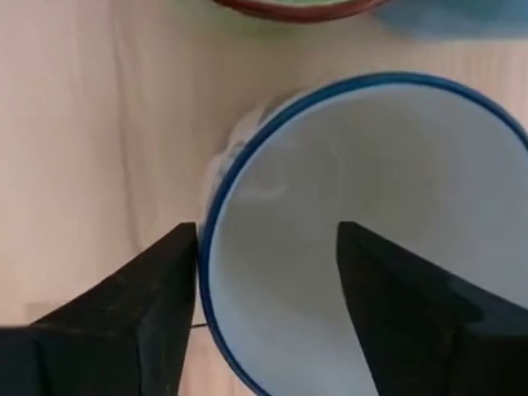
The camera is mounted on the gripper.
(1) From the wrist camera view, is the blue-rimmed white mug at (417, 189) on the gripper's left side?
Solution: No
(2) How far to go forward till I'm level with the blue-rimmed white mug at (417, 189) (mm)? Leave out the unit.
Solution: 24
